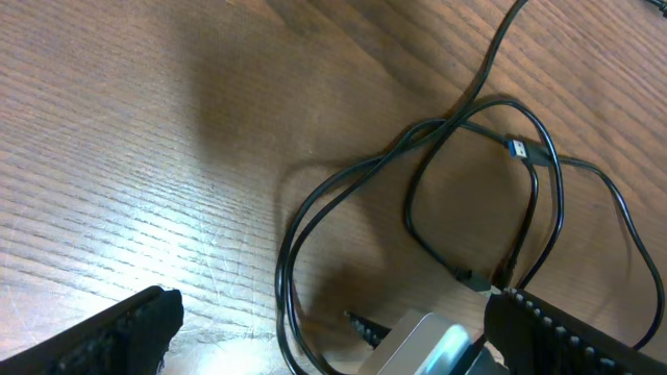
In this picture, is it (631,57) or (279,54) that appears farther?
(631,57)

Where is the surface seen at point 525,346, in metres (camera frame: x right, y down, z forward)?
(0.047, 0.039, 0.084)

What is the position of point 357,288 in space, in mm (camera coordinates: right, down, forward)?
(15, 69, 234)

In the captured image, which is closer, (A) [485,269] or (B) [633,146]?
(A) [485,269]

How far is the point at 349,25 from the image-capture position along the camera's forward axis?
20.2 centimetres

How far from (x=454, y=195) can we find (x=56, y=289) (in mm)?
250

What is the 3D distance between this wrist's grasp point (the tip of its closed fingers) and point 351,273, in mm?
138

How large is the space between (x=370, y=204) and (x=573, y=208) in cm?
18.4

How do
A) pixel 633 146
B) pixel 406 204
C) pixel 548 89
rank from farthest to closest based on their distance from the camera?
pixel 633 146 → pixel 548 89 → pixel 406 204

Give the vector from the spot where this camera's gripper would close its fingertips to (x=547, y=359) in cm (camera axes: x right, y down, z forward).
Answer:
(5.0, 0.6, -1.8)

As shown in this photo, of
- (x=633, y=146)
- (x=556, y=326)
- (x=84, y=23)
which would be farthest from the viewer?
(x=633, y=146)

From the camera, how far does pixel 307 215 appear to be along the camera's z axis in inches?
8.45

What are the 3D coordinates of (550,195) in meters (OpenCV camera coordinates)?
(0.173, 0.006, 0.271)

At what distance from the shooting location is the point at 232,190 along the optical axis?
0.653 feet

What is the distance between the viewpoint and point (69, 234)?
179 millimetres

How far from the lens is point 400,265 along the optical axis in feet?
0.789

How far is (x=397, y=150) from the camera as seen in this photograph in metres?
0.224

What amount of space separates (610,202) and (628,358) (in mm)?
298

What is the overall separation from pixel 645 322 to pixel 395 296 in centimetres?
28.5

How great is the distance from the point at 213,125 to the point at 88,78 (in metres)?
0.063

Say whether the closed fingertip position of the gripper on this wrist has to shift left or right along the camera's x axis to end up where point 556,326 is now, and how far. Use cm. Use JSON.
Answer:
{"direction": "right", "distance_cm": 4.9}

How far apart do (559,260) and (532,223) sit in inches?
1.94

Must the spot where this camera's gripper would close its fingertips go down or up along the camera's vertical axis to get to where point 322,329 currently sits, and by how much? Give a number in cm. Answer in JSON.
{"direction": "down", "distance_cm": 6.4}

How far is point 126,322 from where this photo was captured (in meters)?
0.077

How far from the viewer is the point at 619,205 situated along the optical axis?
29.5cm

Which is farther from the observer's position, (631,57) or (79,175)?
(631,57)

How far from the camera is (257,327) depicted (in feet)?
0.716
